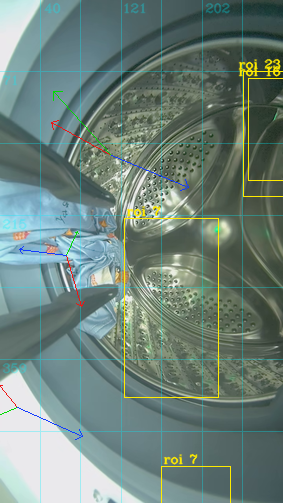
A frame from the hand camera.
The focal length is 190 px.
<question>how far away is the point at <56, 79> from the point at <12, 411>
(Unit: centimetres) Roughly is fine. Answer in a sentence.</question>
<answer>The point at <12, 411> and the point at <56, 79> sit about 30cm from each other.</answer>
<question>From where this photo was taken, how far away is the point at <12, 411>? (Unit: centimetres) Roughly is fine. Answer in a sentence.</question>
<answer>The photo places the point at <12, 411> at a depth of 16cm.</answer>
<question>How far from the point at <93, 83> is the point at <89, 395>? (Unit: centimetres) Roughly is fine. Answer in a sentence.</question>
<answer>As the crow flies, the point at <89, 395> to the point at <93, 83> is 29cm.</answer>
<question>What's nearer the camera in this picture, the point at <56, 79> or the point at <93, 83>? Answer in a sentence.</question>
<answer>Between the point at <56, 79> and the point at <93, 83>, the one that comes first in depth is the point at <56, 79>.</answer>
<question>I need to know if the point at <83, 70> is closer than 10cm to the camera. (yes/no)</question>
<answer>no</answer>
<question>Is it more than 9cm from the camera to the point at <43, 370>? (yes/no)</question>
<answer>yes</answer>
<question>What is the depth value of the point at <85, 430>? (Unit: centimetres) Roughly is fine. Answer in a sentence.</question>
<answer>In this image, the depth of the point at <85, 430> is roughly 11cm.</answer>
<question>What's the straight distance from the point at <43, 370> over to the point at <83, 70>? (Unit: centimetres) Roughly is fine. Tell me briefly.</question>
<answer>Straight-line distance, the point at <43, 370> to the point at <83, 70>: 27cm.</answer>
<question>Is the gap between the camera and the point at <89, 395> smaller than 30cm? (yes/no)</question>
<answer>yes</answer>
